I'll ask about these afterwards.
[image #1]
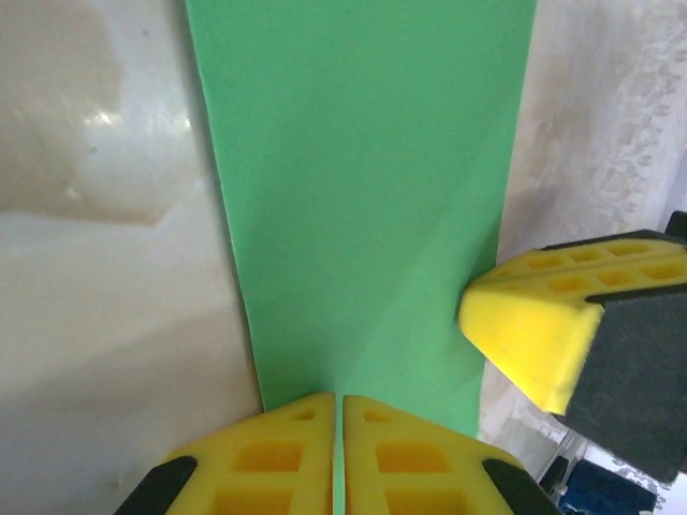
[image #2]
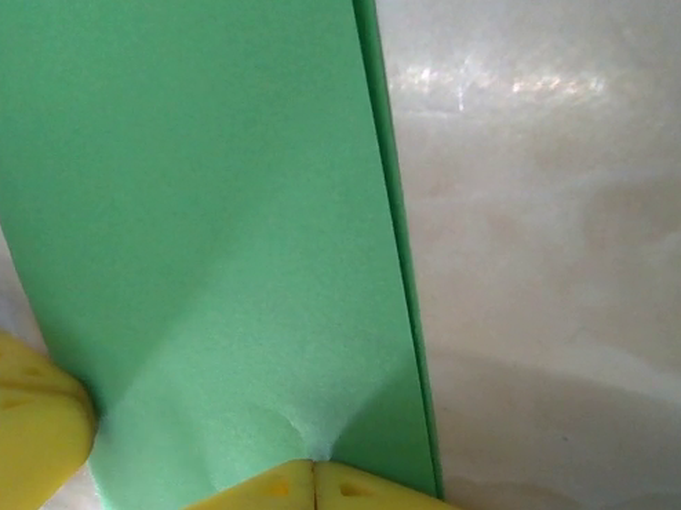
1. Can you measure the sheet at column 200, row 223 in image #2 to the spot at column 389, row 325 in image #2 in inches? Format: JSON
{"result_in": 1.4}
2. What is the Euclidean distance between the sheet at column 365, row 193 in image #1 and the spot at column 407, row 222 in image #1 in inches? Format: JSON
{"result_in": 0.7}
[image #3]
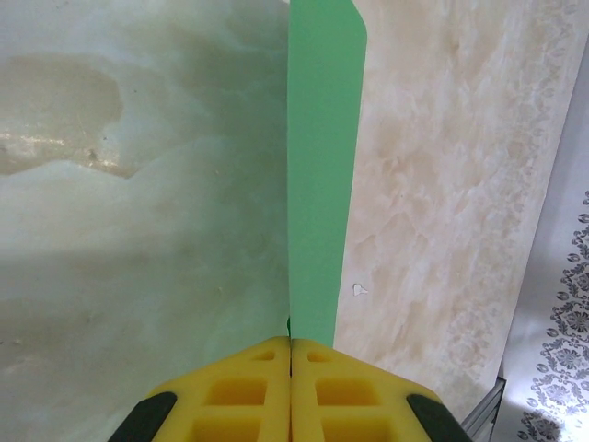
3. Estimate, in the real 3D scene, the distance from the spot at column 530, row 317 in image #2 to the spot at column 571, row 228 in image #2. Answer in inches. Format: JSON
{"result_in": 0.5}
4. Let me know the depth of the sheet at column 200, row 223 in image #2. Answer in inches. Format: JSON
{"result_in": 3.4}
